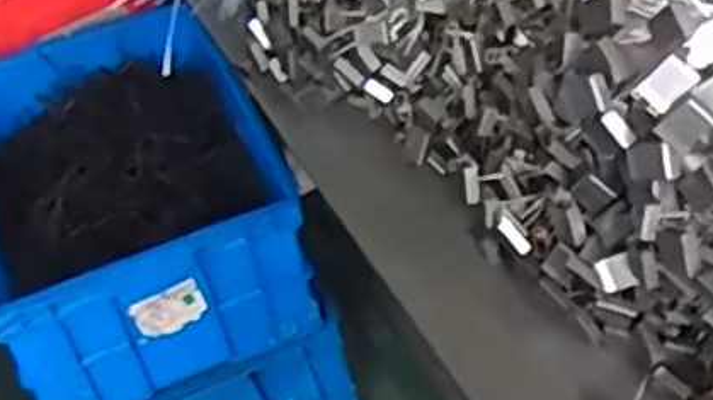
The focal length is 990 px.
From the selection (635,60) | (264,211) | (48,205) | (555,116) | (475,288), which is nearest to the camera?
(635,60)

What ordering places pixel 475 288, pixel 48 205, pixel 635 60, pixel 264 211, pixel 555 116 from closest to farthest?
pixel 635 60 < pixel 555 116 < pixel 475 288 < pixel 264 211 < pixel 48 205

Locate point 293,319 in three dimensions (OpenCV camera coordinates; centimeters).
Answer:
(-8.9, 16.8, 139.2)

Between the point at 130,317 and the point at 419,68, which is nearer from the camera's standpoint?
the point at 419,68

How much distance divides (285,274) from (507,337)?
0.540 meters

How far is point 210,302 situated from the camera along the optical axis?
1303 mm

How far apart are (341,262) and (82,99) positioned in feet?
1.937

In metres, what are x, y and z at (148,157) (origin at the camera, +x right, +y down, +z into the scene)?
(-0.309, -0.063, 1.466)

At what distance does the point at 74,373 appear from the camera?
4.252 feet

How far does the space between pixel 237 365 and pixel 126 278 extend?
0.256 metres

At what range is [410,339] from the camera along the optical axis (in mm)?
1718

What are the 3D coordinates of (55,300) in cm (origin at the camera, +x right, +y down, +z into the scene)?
(-36.3, 12.1, 118.6)

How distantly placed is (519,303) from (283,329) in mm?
605

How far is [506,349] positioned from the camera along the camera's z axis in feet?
2.758

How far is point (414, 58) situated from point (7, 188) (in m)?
0.724

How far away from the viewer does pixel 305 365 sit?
1468 millimetres

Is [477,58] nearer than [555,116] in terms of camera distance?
No

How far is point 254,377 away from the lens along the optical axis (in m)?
1.445

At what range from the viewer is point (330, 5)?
99.4 centimetres

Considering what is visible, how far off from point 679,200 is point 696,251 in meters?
0.061

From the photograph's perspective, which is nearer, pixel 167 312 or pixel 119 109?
pixel 167 312

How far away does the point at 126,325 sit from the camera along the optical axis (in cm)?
126.6

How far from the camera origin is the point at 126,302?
123.6cm
